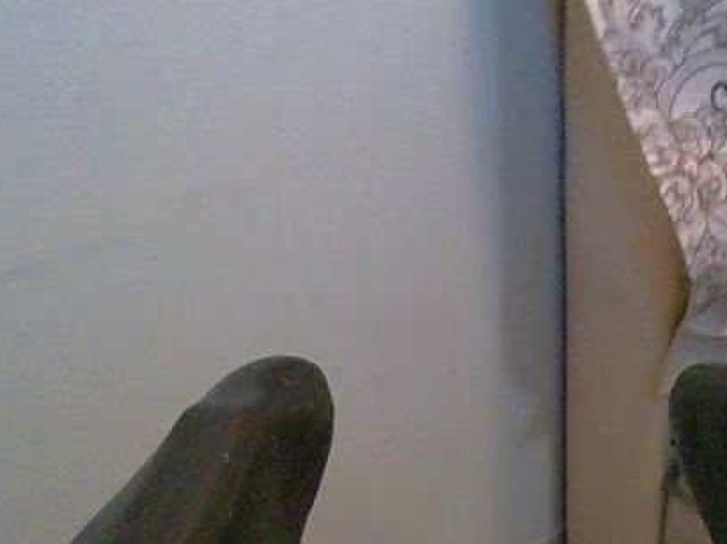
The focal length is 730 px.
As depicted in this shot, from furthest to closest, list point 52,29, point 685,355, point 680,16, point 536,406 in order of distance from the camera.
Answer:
1. point 536,406
2. point 685,355
3. point 680,16
4. point 52,29

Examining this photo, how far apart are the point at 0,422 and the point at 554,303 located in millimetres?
518

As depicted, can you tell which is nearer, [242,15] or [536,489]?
[242,15]

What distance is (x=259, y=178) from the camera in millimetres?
529

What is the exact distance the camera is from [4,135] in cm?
43.3

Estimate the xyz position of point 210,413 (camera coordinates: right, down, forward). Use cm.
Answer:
(-1.7, 1.6, 8.1)

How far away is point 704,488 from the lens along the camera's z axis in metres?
0.09

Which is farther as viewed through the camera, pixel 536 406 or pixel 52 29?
pixel 536 406

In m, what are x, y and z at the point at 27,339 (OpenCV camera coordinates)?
(-0.207, 0.043, 0.472)

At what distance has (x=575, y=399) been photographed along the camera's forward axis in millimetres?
797

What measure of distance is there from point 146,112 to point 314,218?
145 mm

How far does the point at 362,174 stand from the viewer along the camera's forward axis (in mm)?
576

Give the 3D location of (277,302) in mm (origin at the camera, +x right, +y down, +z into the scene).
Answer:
(-65, 24, 564)

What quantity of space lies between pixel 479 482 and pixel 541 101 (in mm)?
408

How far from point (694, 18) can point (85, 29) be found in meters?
0.40

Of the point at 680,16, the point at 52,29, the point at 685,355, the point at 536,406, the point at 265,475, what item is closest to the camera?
the point at 265,475

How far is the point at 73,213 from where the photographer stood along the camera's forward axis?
18.35 inches

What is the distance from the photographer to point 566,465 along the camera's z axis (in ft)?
2.80

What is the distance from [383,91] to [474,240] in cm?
16.9

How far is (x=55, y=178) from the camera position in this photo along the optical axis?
0.45m

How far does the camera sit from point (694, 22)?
0.50 m

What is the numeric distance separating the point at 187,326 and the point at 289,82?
18.6cm

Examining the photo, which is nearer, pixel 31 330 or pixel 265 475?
pixel 265 475
